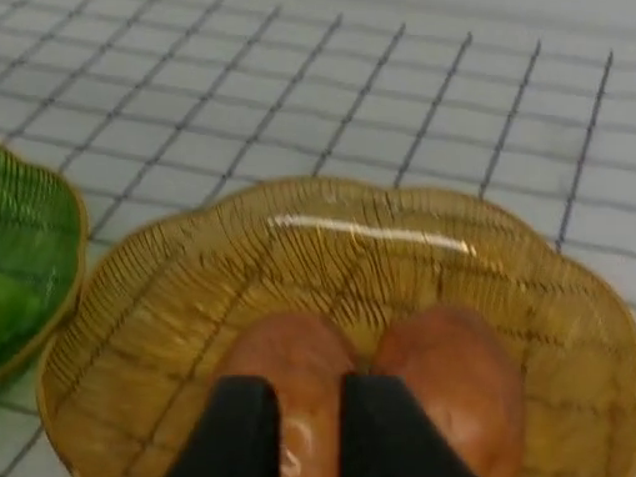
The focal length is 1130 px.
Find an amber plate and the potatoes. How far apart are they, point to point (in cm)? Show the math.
Amber plate: at (371, 234), depth ~ 55.4 cm
Potatoes: at (459, 383), depth ~ 41.7 cm
Difference across the image ~ 5.1 cm
Depth difference = 55.4 - 41.7 = 13.7 cm
Distance = sqrt(difference across the image**2 + depth difference**2) = sqrt(5.1**2 + 13.7**2) = 14.6 cm
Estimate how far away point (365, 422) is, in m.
0.102
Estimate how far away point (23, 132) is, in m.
0.701
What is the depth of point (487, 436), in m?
0.412
